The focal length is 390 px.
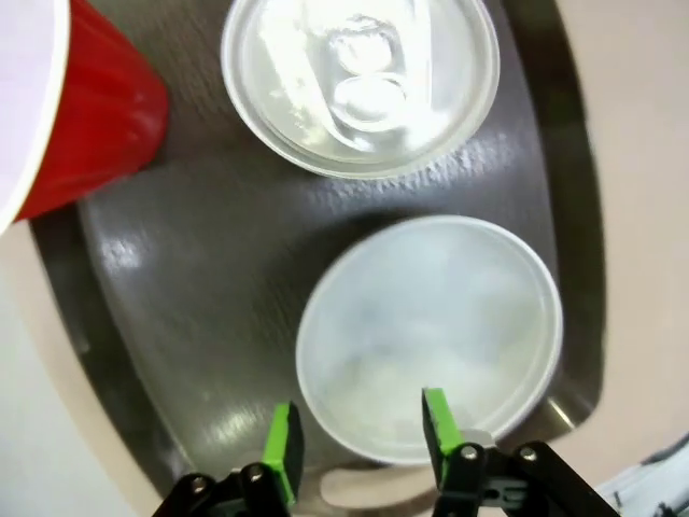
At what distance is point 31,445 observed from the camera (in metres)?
0.20

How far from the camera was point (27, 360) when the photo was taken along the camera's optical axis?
0.18m

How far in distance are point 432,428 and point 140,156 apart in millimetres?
152

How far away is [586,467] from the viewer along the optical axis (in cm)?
27.4

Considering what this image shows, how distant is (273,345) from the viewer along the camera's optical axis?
0.20 meters

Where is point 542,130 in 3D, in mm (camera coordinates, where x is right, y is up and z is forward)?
(108, 71, 177)

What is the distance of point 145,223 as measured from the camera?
172 millimetres

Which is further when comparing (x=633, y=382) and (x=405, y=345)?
(x=633, y=382)

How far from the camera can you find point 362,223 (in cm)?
18.7

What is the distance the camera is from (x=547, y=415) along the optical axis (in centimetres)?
21.8

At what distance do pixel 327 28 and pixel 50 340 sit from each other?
8.73 inches

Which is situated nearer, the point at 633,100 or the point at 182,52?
the point at 182,52

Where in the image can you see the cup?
[87, 120]

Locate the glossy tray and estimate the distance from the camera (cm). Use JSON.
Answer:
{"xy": [195, 280], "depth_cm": 18.2}

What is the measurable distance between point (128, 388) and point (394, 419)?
0.482 feet

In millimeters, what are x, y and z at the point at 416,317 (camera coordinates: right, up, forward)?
(40, -26, 195)

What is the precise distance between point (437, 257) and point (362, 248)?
38 mm

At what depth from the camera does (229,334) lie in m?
0.19
